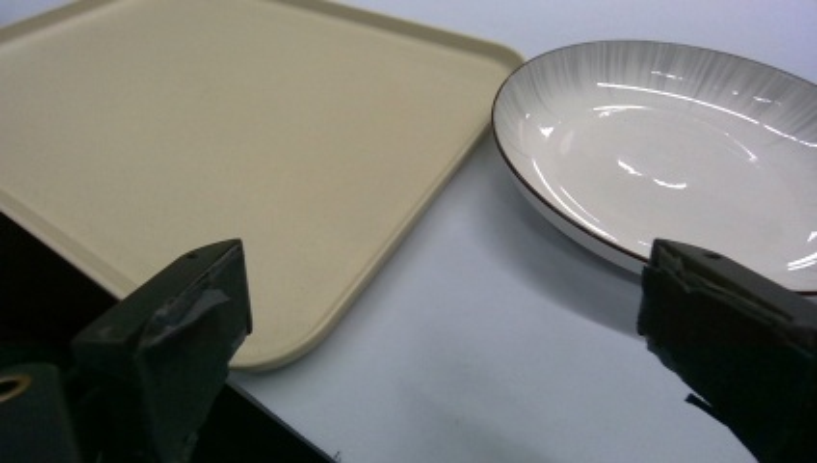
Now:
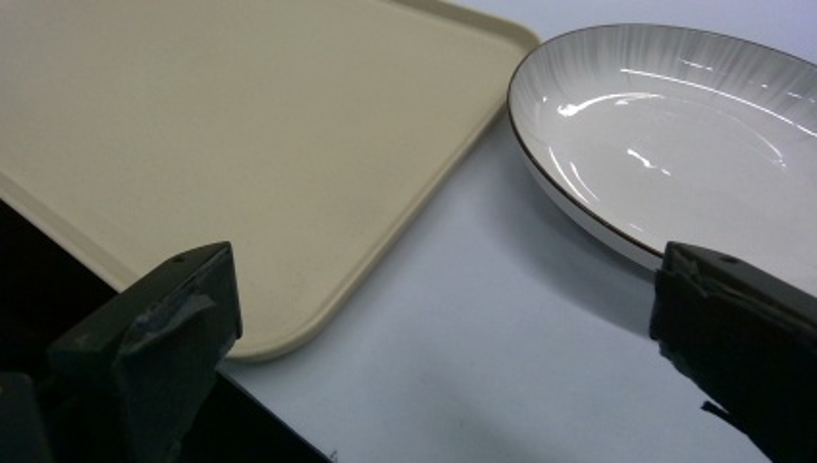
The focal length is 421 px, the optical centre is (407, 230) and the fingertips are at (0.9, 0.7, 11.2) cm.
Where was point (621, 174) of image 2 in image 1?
[605, 183]
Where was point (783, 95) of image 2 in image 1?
[755, 101]
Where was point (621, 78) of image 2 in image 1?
[602, 91]
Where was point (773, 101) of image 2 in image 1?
[747, 107]
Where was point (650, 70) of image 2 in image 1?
[629, 83]
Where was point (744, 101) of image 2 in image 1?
[720, 108]
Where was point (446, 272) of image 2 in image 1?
[440, 283]
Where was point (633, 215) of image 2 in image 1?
[619, 221]
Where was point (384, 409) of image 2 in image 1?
[384, 412]
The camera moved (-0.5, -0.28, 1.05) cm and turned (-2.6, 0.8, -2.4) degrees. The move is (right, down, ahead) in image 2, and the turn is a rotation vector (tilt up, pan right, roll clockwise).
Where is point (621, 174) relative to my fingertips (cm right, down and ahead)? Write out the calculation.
In image 1: (605, 183)
Lens distortion: small
Without the rotation = (605, 183) rotated by (2.6, -0.8, 2.4) degrees = (601, 172)
Parallax in x = 601 - 621 = -20 px
Pixels from centre = 601 - 407 = 194 px
Depth = (focal length * move right - pixels from centre * move ahead) / parallax = (421 * (-0.5) - 194 * 1.05) / (-20) = (-210.5 - 203.7) / (-20) = -414.2 / (-20) = 20.7 cm
Right of the camera = (x - centre x) * depth / focal length = (621 - 407) * 20.7 / 421 = 10.5 cm
Down from the camera = (y - centre y) * depth / focal length = (174 - 230) * 20.7 / 421 = -2.8 cm
Offset = (right, down, depth) - fingertips = (10.5, -2.8, 20.7) - (0.9, 0.7, 11.2) = (9.6, -3.5, 9.5) cm
Between the fingers? no
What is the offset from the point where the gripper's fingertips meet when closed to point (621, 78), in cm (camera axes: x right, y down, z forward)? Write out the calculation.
In image 1: (602, 91)
Lens distortion: small
Without the rotation = (602, 91) rotated by (2.6, -0.8, 2.4) degrees = (604, 79)
Parallax in x = 604 - 621 = -17 px
Pixels from centre = 604 - 407 = 197 px
Depth = (focal length * move right - pixels from centre * move ahead) / parallax = (421 * (-0.5) - 197 * 1.05) / (-17) = (-210.5 - 206.85) / (-17) = -417.35 / (-17) = 24.6 cm
Right of the camera: about 12.7 cm
Down from the camera: about -9.0 cm
Offset = (right, down, depth) - fingertips = (12.7, -9.0, 24.6) - (0.9, 0.7, 11.2) = (11.8, -9.7, 13.4) cm
Between the fingers? no
